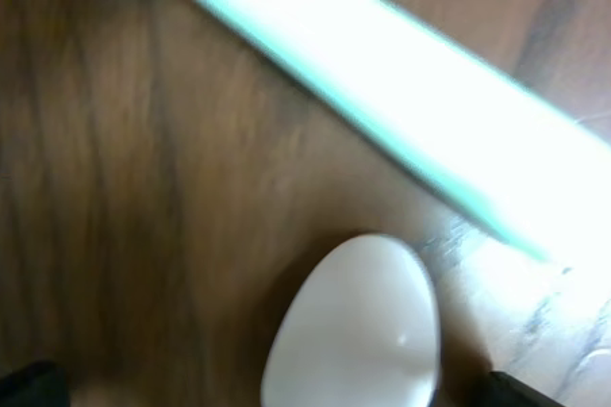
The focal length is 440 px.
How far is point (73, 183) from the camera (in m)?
0.084
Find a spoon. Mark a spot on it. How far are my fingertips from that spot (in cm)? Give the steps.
Where the fingertips would meet: pixel (266, 402), depth ≈ 9.5 cm
Spoon: pixel (350, 372), depth ≈ 9.1 cm
Ahead = object depth - fingertip depth = 9.1 - 9.5 = -0.4 cm
Right of the fingertips ≈ 1.7 cm
Down from the fingertips ≈ -0.8 cm
Total distance = sqrt(ahead^2 + right^2 + down^2) = sqrt((-0.4)^2 + 1.7^2 + (-0.8)^2) = 1.9 cm
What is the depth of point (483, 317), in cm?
9.0
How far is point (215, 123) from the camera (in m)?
0.080
